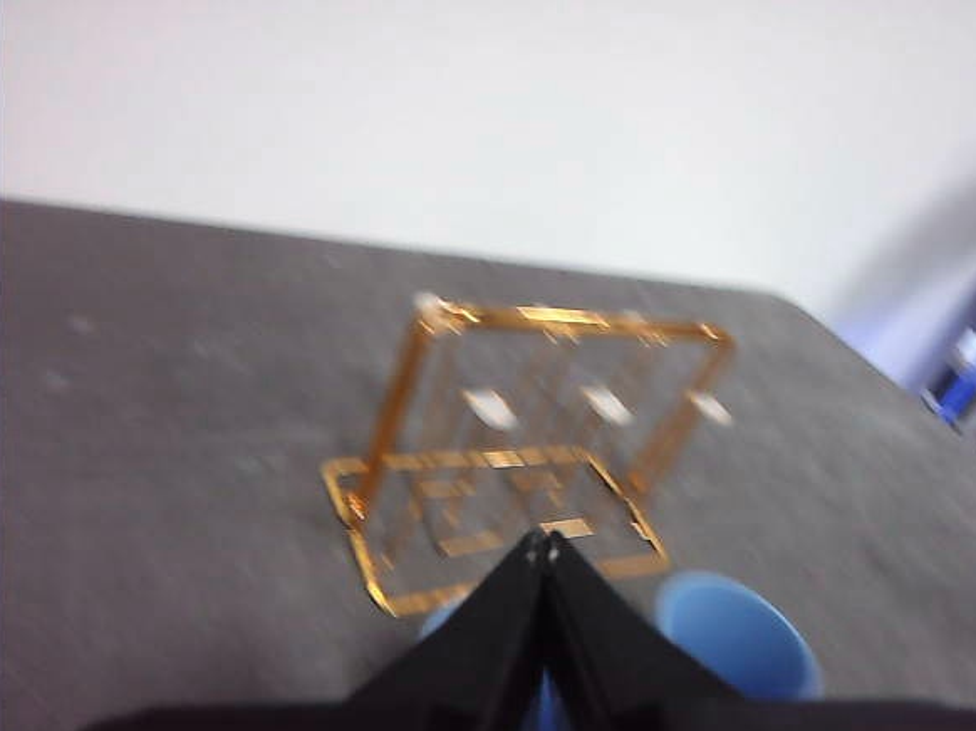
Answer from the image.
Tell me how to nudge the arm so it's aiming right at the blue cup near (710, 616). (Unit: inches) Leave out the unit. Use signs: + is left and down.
[-3.6, 7.2]
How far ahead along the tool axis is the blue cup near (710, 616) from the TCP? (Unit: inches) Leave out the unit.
9.2
